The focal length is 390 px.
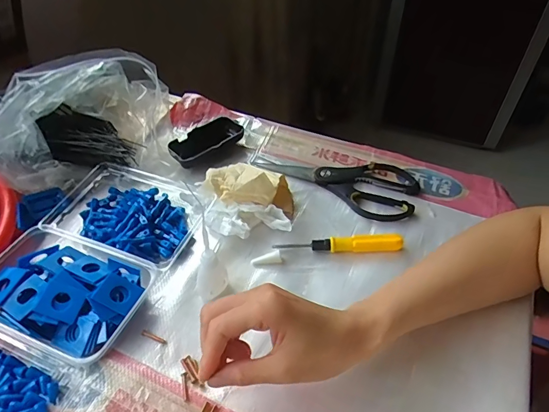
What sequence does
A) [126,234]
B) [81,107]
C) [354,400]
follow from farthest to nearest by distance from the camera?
1. [81,107]
2. [126,234]
3. [354,400]

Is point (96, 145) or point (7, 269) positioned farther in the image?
point (96, 145)

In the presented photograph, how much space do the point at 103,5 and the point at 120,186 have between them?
1.027m

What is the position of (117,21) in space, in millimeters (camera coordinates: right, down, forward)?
(-525, -616, 1322)

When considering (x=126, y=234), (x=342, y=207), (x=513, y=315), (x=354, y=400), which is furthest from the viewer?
(x=342, y=207)

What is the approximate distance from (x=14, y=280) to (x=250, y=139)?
353 millimetres

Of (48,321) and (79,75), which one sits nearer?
(48,321)

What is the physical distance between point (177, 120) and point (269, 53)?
3.036ft

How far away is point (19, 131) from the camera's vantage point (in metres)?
0.493

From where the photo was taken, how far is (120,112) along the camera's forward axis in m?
0.575

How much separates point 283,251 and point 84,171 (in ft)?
0.942

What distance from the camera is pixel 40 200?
49.4cm

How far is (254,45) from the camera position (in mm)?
1410

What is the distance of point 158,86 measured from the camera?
58.7cm

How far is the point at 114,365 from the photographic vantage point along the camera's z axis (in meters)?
0.368

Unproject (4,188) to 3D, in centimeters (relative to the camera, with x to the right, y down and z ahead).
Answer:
(-33.5, -2.1, 49.0)

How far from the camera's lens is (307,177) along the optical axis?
21.20 inches

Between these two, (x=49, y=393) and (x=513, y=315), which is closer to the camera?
(x=49, y=393)

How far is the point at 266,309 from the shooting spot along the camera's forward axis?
0.288 metres

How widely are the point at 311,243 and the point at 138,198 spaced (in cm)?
22.1

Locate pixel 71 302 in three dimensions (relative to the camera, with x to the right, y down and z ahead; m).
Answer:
(-0.196, 0.093, 0.382)

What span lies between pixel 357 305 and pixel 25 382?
0.993ft

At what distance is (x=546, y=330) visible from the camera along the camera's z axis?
0.694 meters
